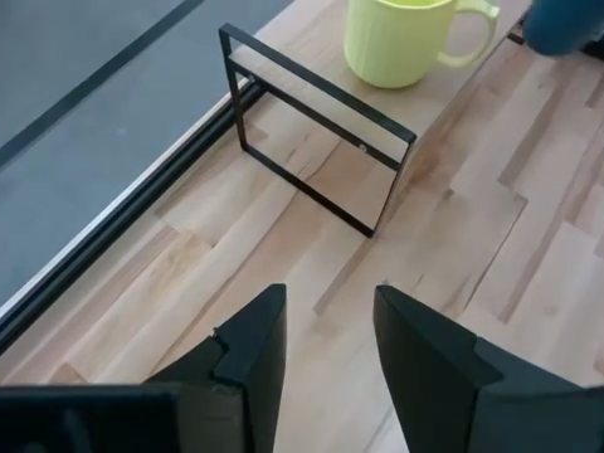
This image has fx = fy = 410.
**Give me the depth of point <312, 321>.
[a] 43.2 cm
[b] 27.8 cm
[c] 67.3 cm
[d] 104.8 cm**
a

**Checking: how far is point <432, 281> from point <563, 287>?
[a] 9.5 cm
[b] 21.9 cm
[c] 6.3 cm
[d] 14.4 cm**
d

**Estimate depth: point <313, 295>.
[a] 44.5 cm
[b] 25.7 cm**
a

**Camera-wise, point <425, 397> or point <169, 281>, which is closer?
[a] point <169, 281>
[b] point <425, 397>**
b

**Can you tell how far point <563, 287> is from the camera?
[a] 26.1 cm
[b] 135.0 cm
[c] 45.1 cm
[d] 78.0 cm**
c

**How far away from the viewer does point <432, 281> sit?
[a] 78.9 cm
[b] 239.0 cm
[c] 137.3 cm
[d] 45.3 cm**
d

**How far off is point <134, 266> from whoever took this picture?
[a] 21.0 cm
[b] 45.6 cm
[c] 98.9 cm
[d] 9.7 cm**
b

